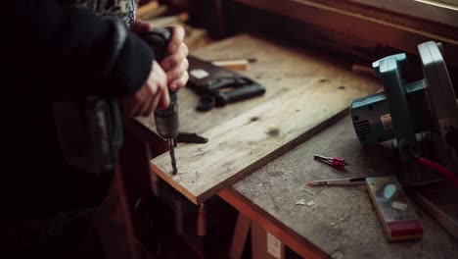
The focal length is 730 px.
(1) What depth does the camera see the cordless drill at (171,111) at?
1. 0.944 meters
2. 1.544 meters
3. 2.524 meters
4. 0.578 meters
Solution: 1
